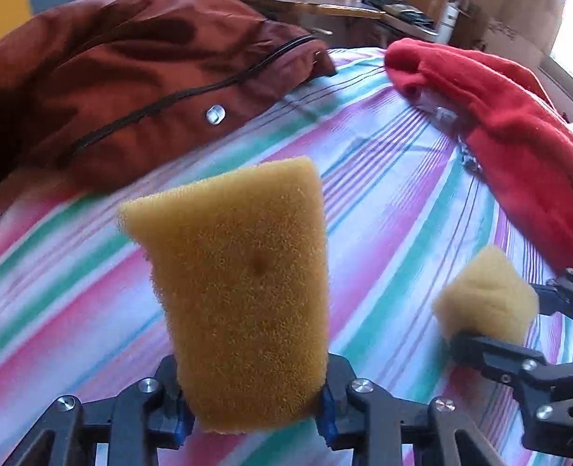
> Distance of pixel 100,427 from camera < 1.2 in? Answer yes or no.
no
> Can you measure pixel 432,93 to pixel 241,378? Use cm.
around 34.5 cm
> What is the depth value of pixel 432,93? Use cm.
around 27.6 cm
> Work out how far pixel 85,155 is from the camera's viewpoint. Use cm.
around 14.6 cm
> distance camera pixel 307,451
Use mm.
around 98 mm
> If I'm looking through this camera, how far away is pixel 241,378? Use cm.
around 6.9 cm
